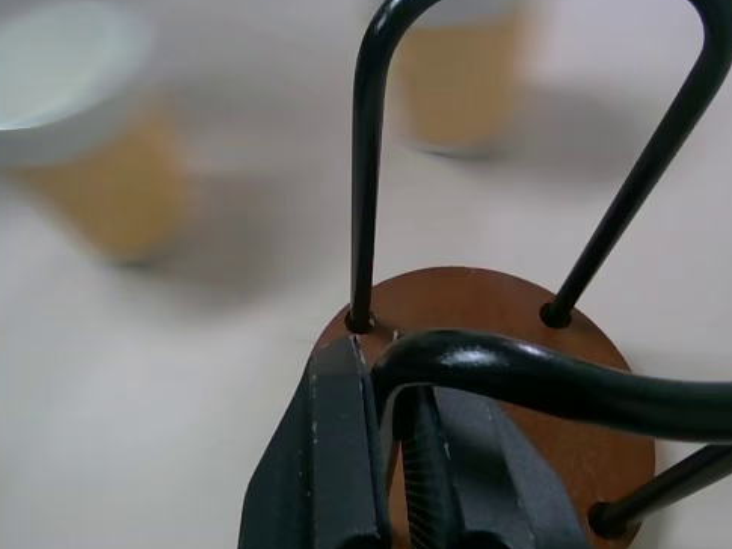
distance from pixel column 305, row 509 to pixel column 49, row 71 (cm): 18.5
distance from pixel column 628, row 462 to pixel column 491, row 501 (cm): 9.4
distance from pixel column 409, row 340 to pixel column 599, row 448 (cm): 9.0
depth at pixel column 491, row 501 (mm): 64
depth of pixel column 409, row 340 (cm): 7.5
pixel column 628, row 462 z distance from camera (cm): 14.3
